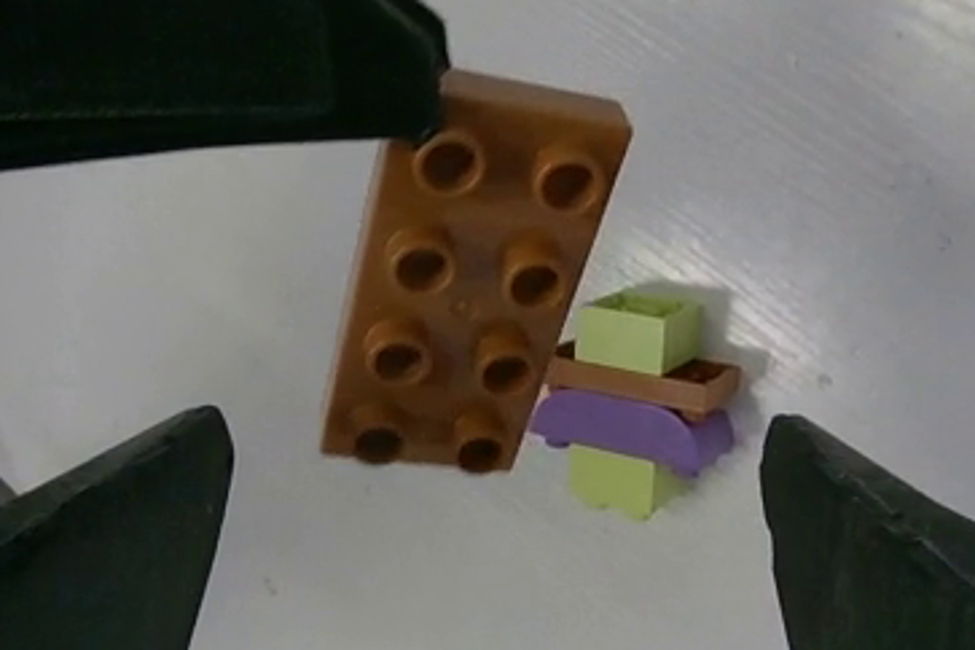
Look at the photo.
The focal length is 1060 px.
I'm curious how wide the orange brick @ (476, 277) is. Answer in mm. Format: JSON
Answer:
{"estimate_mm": 28}
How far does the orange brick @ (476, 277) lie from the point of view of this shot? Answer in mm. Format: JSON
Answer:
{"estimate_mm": 138}
